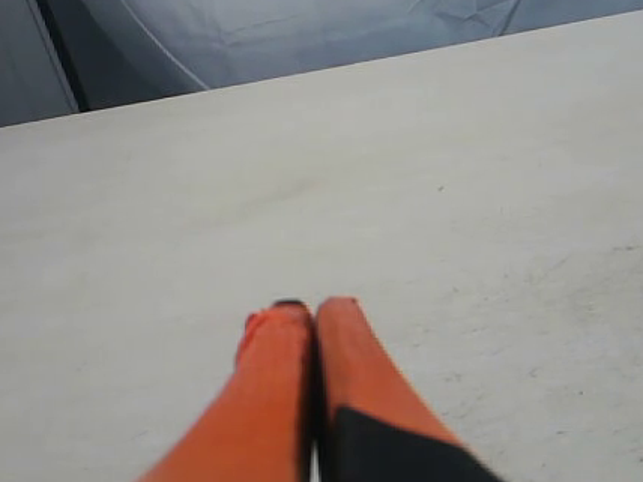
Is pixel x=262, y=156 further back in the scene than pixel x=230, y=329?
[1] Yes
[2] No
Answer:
1
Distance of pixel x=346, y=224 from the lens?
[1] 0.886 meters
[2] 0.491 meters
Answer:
2
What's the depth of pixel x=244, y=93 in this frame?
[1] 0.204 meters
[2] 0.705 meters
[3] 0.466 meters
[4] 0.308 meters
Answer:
2
